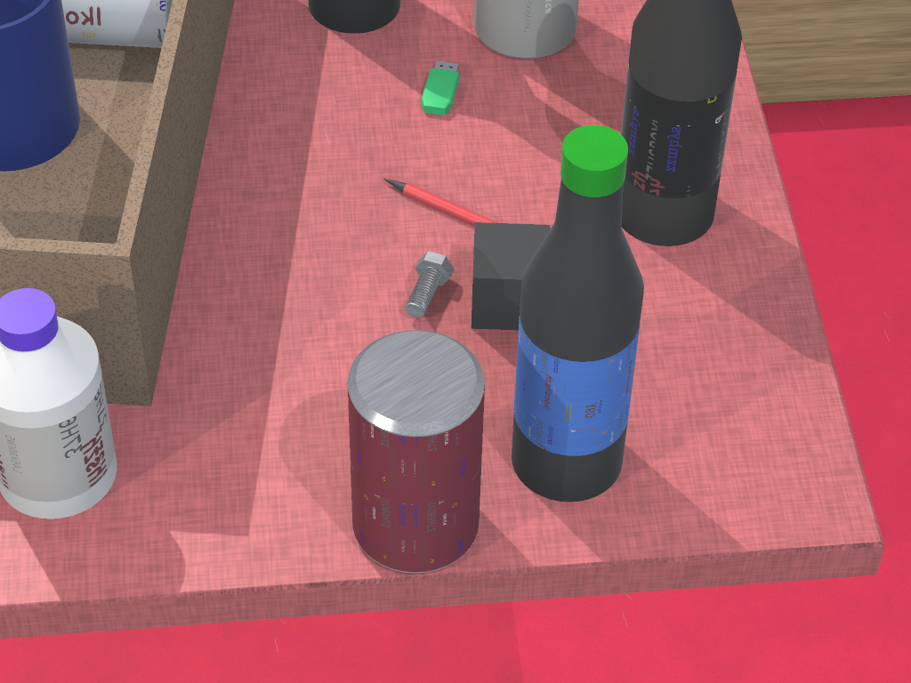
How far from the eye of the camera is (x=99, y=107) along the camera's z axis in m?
1.315

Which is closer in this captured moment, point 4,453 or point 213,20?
point 4,453

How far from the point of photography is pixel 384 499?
1.050 meters

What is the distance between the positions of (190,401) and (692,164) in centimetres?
31.0

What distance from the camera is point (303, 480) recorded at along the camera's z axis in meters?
1.134

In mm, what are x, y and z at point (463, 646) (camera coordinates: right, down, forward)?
(7, 284, 1981)

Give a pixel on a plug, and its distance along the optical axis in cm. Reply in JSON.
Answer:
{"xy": [440, 88], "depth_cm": 132.4}

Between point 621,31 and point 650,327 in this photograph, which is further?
point 621,31

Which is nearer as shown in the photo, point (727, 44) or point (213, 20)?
point (727, 44)

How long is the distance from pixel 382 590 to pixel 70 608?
0.159 meters

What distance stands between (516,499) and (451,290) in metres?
0.152

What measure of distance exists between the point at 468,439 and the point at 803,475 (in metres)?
0.215

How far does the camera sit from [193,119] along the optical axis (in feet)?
4.103

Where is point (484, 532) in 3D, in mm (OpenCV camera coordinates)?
(15, 100, 1114)

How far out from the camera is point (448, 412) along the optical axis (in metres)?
1.010

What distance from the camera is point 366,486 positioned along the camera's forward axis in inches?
41.50

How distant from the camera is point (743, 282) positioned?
4.044 ft

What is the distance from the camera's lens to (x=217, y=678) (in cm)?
195.5
